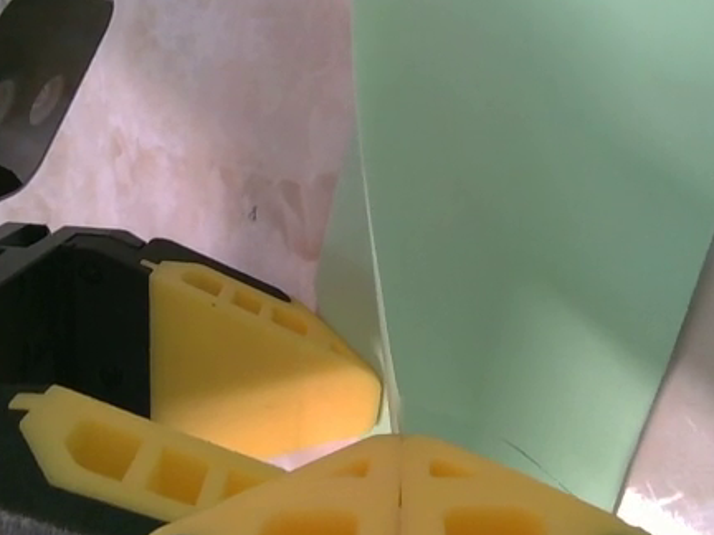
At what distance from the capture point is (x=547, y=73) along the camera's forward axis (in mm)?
117

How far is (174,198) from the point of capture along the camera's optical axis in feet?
0.787

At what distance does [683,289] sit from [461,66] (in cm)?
6.3

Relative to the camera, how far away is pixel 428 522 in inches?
2.68

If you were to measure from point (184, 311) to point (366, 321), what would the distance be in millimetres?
44

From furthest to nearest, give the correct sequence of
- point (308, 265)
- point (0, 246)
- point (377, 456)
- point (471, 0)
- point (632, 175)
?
point (308, 265) > point (0, 246) > point (471, 0) > point (632, 175) > point (377, 456)

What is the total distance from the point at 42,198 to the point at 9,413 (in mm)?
298

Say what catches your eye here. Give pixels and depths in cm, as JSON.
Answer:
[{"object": "paper plane", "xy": [566, 184], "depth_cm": 11.7}]

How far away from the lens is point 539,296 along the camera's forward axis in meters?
0.124

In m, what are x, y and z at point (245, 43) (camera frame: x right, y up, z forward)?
(-0.034, 0.068, 0.196)

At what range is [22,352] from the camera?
0.133 metres

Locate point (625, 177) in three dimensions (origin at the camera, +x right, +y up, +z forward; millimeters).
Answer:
(46, 15, 108)

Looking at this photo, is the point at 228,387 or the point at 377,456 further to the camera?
the point at 228,387

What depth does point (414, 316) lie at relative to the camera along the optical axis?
0.496 feet

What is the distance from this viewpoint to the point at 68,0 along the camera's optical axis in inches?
3.64

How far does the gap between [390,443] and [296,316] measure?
0.085m

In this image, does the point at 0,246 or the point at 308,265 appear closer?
the point at 0,246

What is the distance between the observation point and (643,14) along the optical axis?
0.102 m
